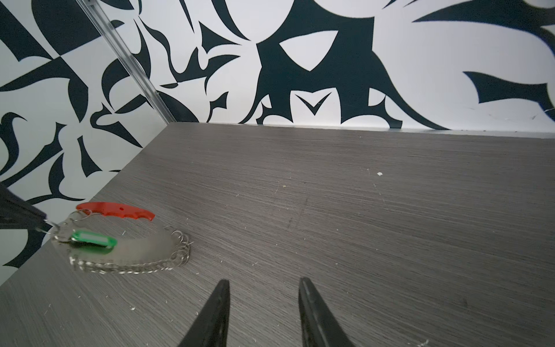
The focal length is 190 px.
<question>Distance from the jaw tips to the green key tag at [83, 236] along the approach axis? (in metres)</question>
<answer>0.111 metres</answer>
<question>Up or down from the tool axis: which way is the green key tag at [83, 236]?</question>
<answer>down</answer>
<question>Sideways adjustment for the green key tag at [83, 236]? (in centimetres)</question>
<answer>21.9 centimetres to the left</answer>
